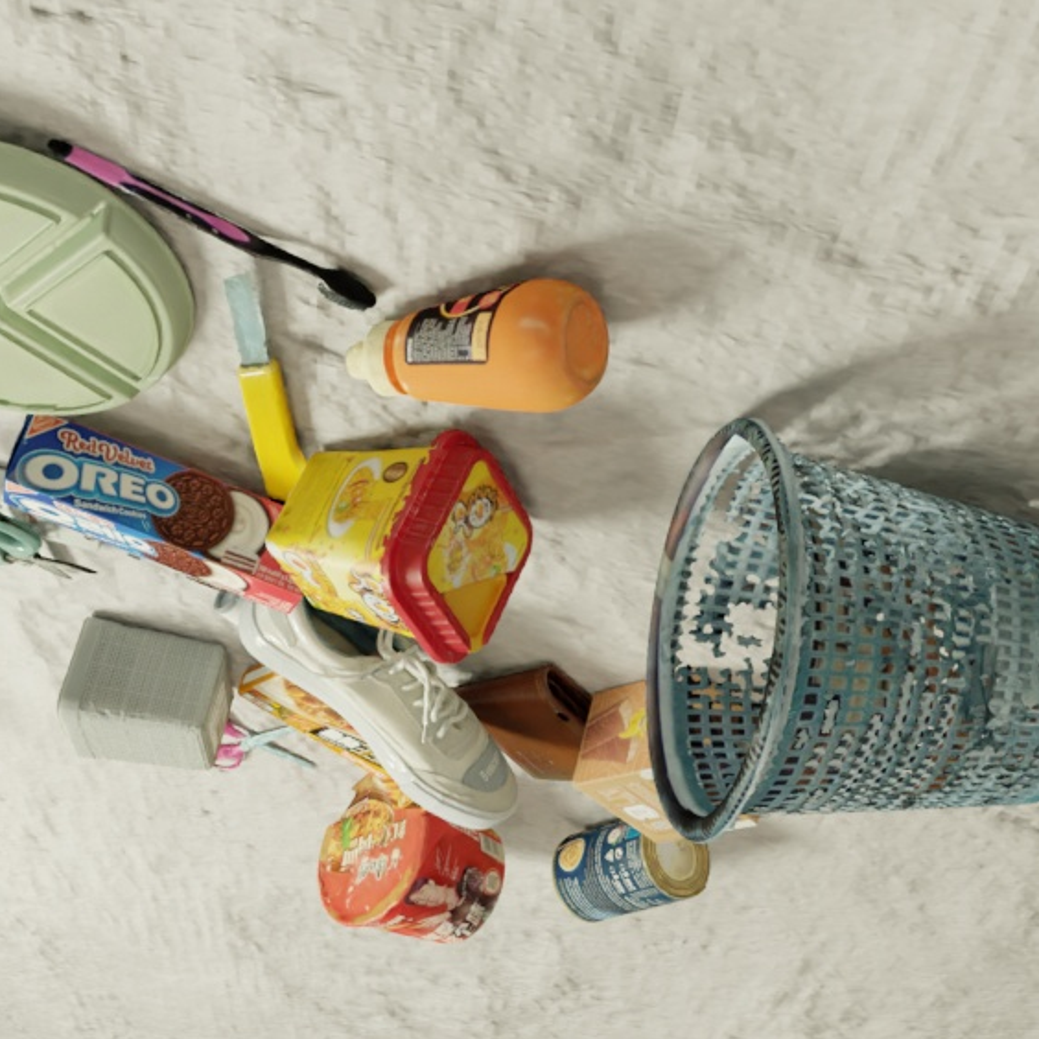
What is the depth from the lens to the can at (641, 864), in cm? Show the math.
Edges: (555, 885), (707, 847)
Actual size across the line of sight ≈ 12.6 cm
Size in the image = √((707 − 555)² + (885 − 847)²) = 157 px
Focal length ≈ 1690 px
Depth = focal length × actual size / size in the image = 1690 × 12.6 / 157 = 135.6 cm
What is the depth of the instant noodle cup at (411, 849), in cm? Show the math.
Edges: (323, 835), (491, 912)
Actual size across the line of sight ≈ 15.4 cm
Size in the image = √((491 − 323)² + (912 − 835)²) = 185 px
Depth = focal length × actual size / size in the image = 1690 × 15.4 / 185 = 140.7 cm
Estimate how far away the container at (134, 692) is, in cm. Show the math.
Edges: (63, 679), (228, 719)
Actual size across the line of sight ≈ 13.2 cm
Size in the image = √((228 − 63)² + (719 − 679)²) = 170 px
Depth = focal length × actual size / size in the image = 1690 × 13.2 / 170 = 131.2 cm
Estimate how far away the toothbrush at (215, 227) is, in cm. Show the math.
Edges: (51, 140), (375, 304)
Actual size across the line of sight ≈ 19.1 cm
Size in the image = √((375 − 51)² + (304 − 140)²) = 363 px
Depth = focal length × actual size / size in the image = 1690 × 19.1 / 363 = 88.9 cm
